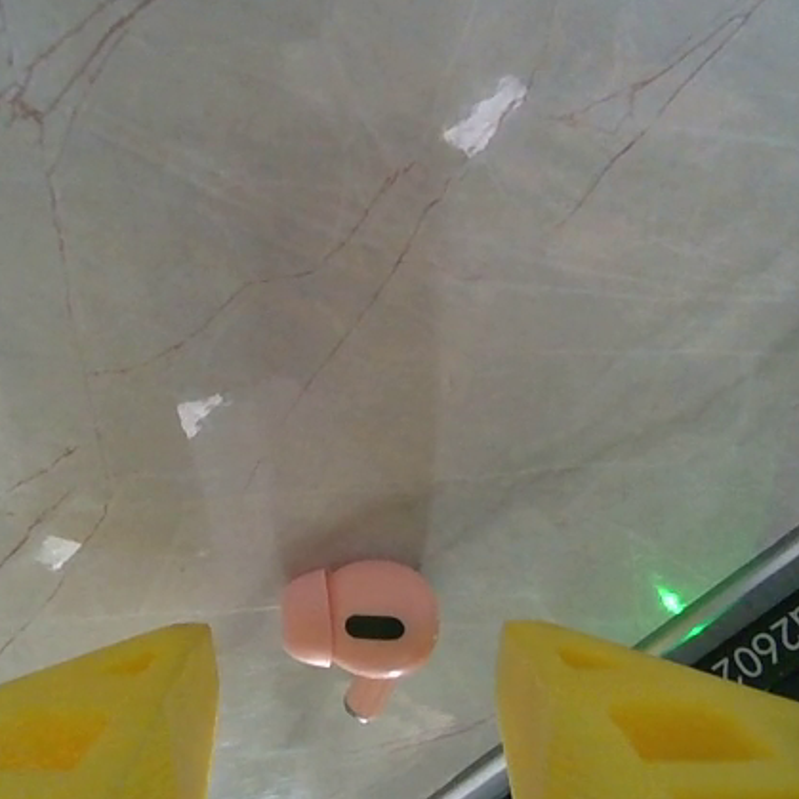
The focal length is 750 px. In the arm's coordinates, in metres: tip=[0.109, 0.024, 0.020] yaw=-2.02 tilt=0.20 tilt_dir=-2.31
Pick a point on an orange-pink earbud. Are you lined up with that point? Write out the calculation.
Orange-pink earbud: pixel (357, 622)
Where the gripper would land: (349, 636)
Offset right in the picture ≈ 0.001 m
Offset up in the picture ≈ 0.002 m
Picture right, in the arm's axes = (cos(yaw), sin(yaw)) = (cos(-2.02), sin(-2.02)) = (-0.434, -0.901)
Picture up, in the arm's axes = (-sin(yaw), cos(yaw)) = (0.901, -0.434)
Move = offset right · picture right + offset up · picture up = 0.001 · (-0.434, -0.901) + 0.002 · (0.901, -0.434) = (0.001, -0.002) m
Goal = tip + move = (0.109, 0.024) + (0.001, -0.002) = (0.110, 0.022) m
Distance to move = √(0.001² + (-0.002)²) = 0.002 m
Lined up (within 0.02 m)? 0.002 < 0.02, so yes
